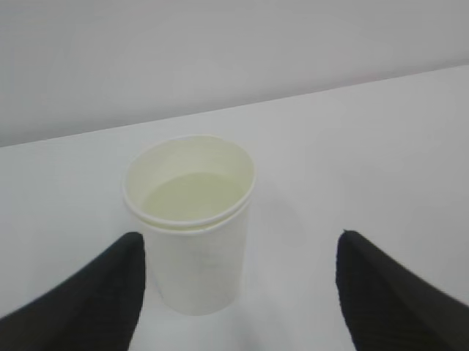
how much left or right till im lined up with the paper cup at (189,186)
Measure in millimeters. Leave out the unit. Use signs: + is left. 31
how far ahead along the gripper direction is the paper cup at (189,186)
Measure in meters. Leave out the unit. 0.100
